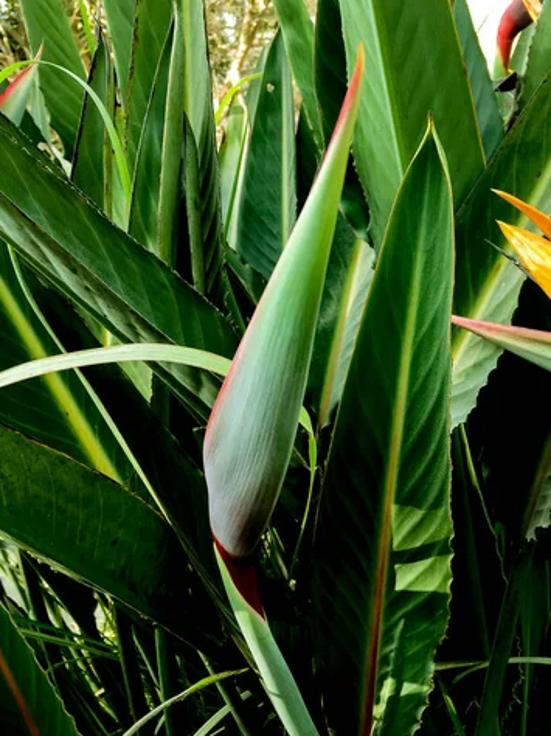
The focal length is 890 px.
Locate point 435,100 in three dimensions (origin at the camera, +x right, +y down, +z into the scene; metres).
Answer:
(0.07, -0.12, 0.40)

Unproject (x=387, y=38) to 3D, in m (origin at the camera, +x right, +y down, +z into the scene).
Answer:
(0.05, -0.14, 0.39)

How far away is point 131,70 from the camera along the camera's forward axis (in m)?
0.51

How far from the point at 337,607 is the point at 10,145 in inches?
8.4

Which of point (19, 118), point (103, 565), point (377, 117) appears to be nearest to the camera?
point (103, 565)

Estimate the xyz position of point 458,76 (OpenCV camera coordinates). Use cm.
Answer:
(8, -13, 39)

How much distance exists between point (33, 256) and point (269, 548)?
11.2 inches

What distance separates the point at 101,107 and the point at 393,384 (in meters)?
0.22

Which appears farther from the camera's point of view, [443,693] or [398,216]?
[443,693]

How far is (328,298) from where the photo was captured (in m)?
0.50

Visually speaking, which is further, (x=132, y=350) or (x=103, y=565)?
(x=103, y=565)

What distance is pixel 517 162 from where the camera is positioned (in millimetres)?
383

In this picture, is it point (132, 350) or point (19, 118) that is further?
point (19, 118)

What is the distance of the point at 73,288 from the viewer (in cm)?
29

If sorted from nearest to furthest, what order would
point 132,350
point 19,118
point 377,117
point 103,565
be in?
point 132,350, point 103,565, point 377,117, point 19,118

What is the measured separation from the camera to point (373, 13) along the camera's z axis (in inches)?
15.0

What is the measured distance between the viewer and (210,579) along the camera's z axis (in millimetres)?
349

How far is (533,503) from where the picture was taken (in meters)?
0.40

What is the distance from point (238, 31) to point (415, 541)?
203 inches

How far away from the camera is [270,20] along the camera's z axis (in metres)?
5.12

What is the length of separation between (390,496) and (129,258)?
13 centimetres

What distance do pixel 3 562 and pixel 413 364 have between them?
1.78 feet

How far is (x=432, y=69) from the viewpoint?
392 mm
